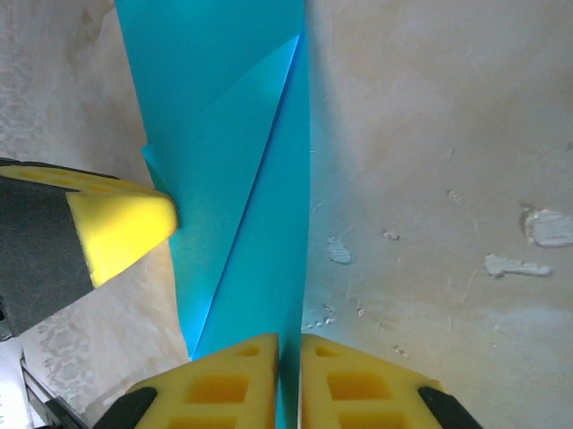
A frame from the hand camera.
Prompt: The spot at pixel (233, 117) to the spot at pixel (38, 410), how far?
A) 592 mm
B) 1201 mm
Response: A

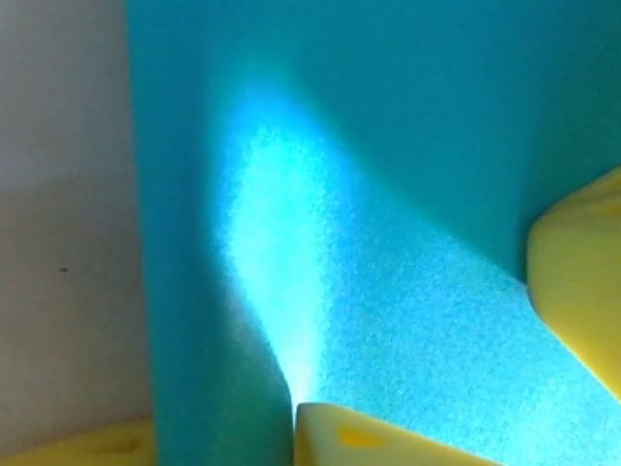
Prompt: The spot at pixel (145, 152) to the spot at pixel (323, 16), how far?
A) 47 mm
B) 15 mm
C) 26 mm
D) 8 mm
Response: C

